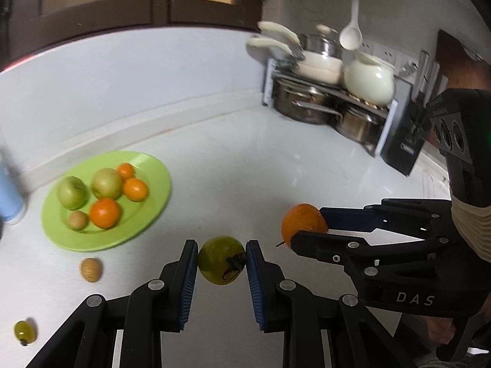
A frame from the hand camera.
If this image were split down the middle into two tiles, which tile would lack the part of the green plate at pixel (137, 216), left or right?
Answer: right
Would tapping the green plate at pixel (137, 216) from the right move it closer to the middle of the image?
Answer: no
